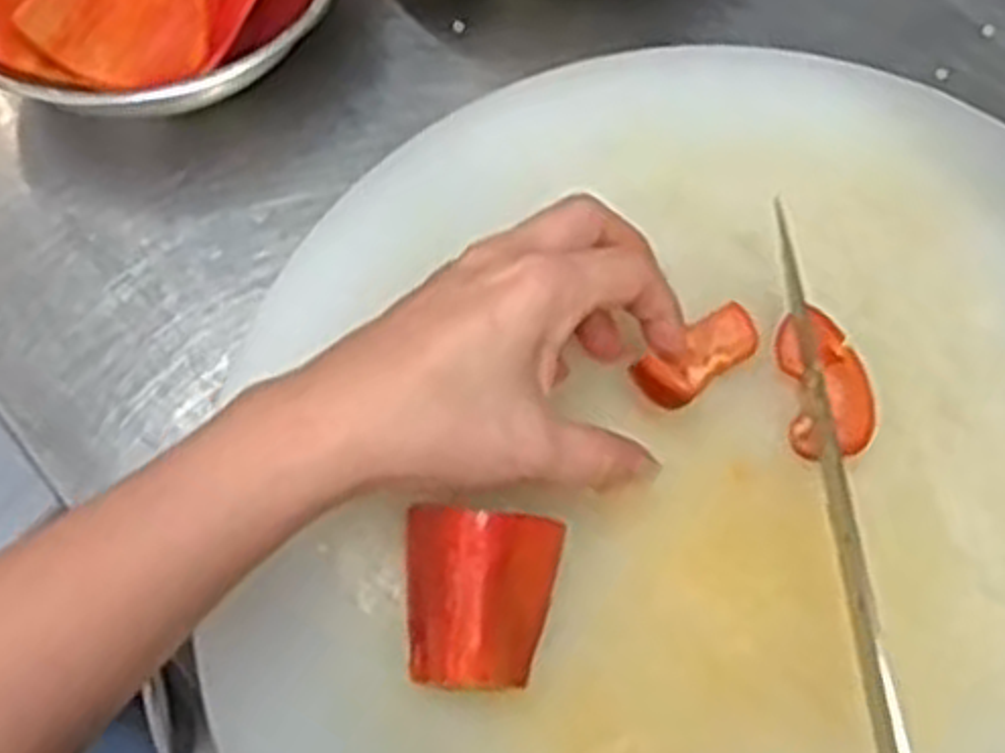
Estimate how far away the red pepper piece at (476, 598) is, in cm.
43.6
